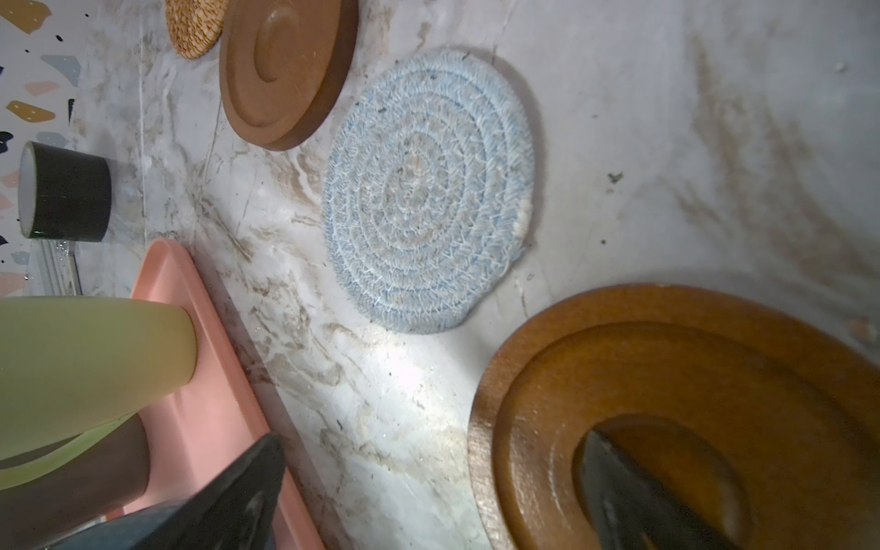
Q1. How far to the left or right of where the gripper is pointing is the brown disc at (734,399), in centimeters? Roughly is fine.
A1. About 7 centimeters right.

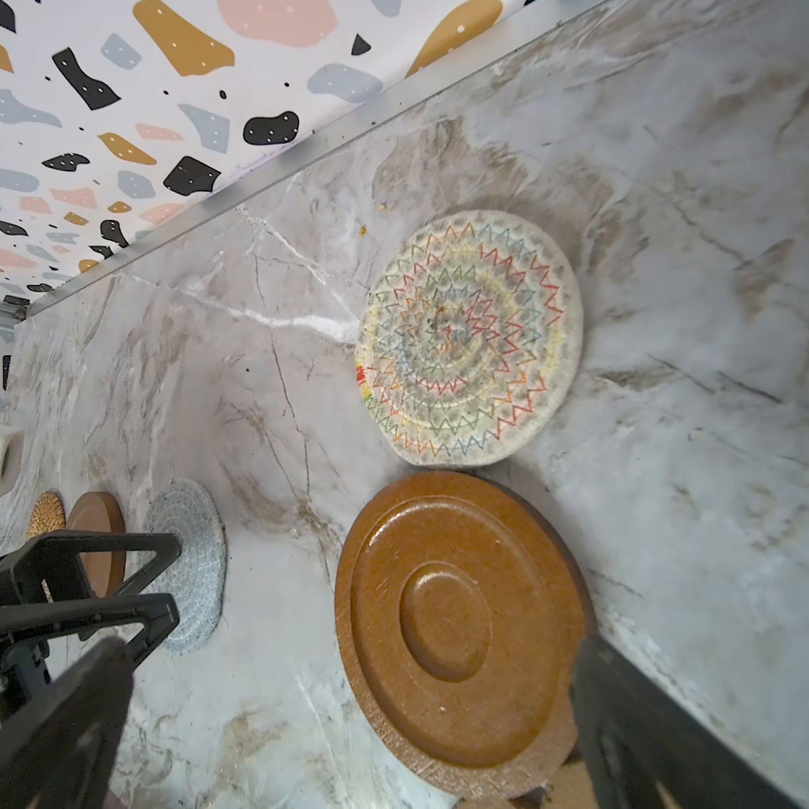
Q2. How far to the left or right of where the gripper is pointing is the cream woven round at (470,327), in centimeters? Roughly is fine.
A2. About 5 centimeters right.

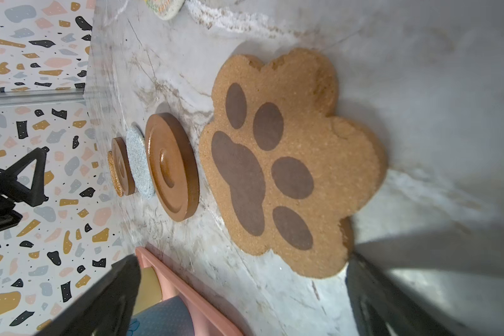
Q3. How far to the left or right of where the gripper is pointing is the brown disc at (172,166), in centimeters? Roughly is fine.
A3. About 7 centimeters left.

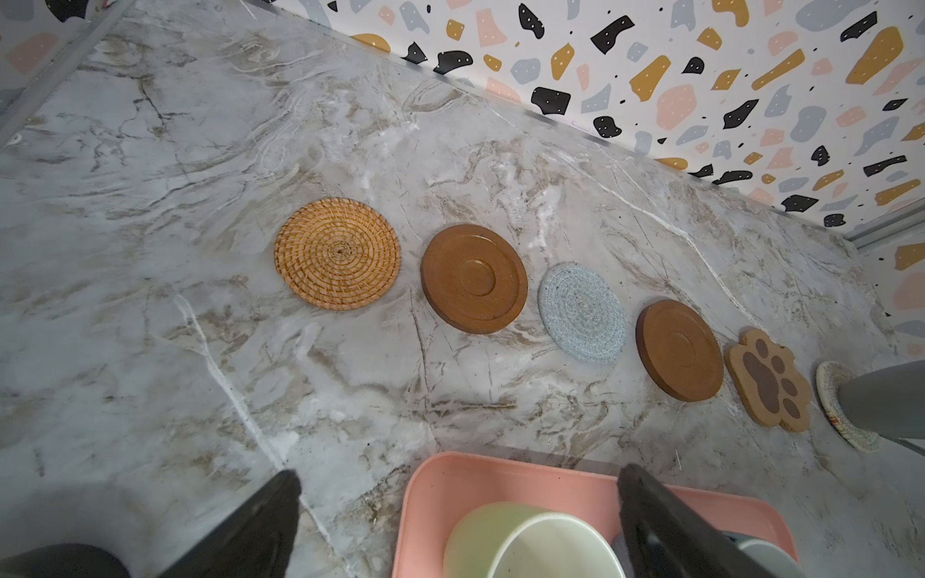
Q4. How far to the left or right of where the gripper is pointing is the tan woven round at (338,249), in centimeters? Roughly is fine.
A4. About 10 centimeters left.

